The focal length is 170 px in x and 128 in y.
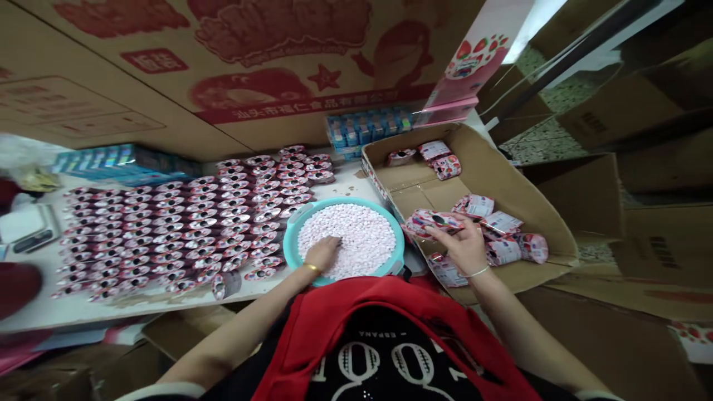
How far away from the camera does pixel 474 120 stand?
2.093 feet

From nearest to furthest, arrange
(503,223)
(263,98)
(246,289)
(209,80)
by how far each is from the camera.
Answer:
(209,80), (263,98), (503,223), (246,289)

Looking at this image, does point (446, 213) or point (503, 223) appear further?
point (503, 223)

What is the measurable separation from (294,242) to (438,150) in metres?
0.554

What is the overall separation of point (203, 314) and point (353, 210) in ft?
4.025

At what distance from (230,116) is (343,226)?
1.494 ft

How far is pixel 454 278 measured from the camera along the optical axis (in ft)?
1.417

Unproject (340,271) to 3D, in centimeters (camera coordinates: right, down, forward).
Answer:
(-3.6, 24.5, 45.5)

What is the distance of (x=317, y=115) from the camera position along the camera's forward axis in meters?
0.440

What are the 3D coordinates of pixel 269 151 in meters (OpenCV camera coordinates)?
(-0.304, -0.230, 0.623)

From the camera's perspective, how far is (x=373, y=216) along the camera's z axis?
473 millimetres

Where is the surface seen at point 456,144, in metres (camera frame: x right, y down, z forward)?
(0.311, -0.228, 0.532)

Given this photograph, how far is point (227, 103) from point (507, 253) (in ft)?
2.629

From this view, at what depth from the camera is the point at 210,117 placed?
412mm

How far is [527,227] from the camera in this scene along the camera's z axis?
0.469 meters

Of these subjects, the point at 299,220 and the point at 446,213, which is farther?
the point at 299,220

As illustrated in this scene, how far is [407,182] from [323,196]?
0.959ft

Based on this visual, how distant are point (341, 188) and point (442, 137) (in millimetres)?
376

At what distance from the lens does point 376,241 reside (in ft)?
1.522

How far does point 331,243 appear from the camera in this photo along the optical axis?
1.438 ft

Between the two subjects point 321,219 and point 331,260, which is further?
point 321,219

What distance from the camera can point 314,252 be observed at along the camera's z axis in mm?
425

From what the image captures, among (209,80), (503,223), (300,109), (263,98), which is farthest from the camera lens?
(503,223)
